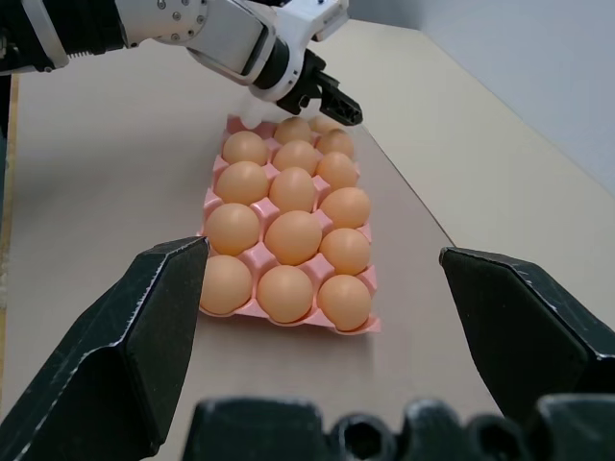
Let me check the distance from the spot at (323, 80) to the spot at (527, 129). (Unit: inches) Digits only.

18.4

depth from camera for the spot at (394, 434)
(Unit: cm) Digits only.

5.3

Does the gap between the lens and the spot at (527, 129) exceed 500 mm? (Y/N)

Y

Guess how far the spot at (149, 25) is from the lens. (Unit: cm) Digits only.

25.9

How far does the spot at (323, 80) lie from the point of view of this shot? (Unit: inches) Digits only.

14.6

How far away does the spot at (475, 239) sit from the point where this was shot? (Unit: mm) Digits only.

403

